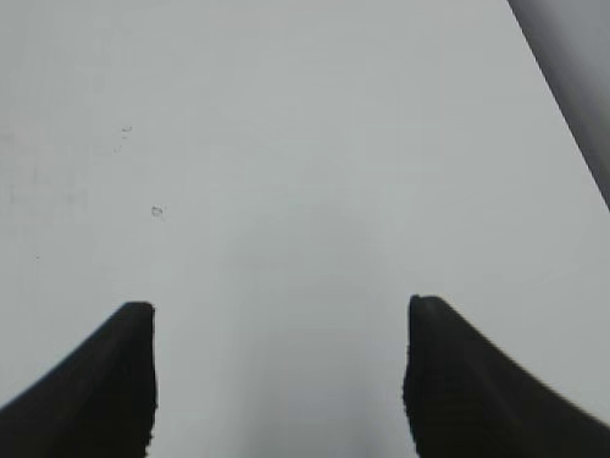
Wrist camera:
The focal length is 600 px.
Work out how far the spot at x=39, y=93 is from the camera's viewpoint. In inches, please. Digits only.

18.3

Looking at this photo, is the spot at x=308, y=174 or the spot at x=578, y=6 farther from where the picture was taken?

spot at x=578, y=6

Is the gap between the camera and the spot at x=303, y=78 smaller than 10 in? (yes/no)

No

What's the depth to the spot at x=160, y=272? In inches, please. Digits only.

14.8

In this picture, how far from the camera is the spot at x=276, y=164? In inches, please. Digits only.

17.1

